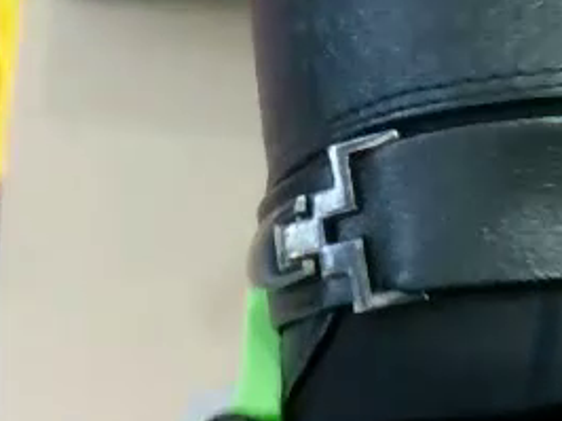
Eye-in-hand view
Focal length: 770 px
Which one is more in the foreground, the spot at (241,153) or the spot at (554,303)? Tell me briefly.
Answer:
The spot at (554,303) sits closer.
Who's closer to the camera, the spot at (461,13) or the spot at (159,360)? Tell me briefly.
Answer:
The spot at (461,13) is nearer the lens.
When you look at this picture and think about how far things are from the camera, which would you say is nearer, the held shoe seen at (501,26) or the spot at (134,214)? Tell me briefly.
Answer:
Pretty sure it's the held shoe seen at (501,26).
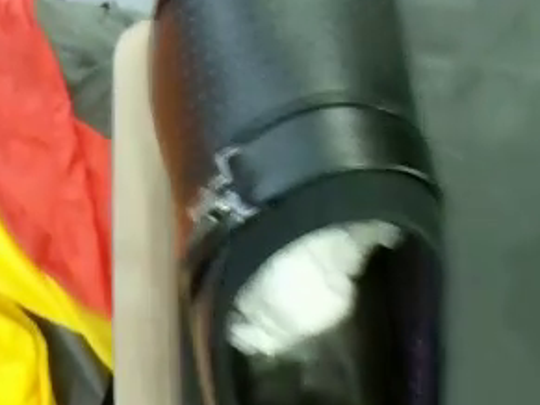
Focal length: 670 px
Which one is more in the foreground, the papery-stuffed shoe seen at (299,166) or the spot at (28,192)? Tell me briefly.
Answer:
The papery-stuffed shoe seen at (299,166) sits closer.
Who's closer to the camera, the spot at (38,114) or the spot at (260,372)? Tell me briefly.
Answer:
The spot at (260,372) is nearer the lens.
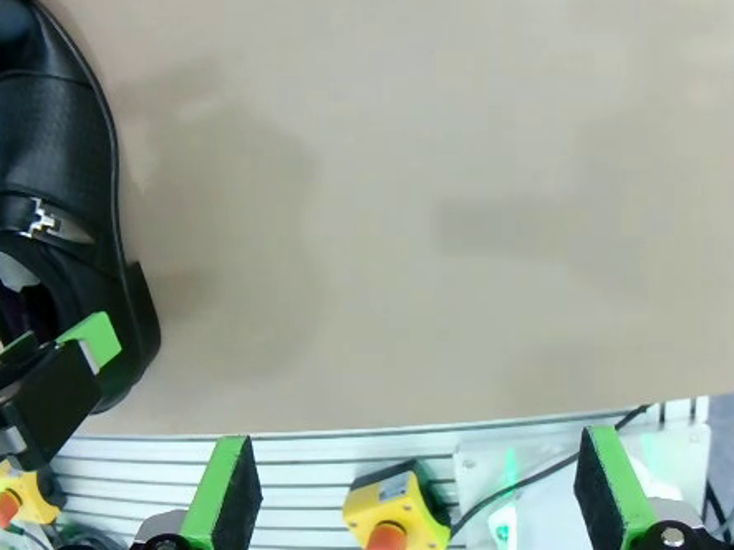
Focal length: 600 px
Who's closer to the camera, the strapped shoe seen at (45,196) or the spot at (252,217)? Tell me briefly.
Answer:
The strapped shoe seen at (45,196) is nearer the lens.
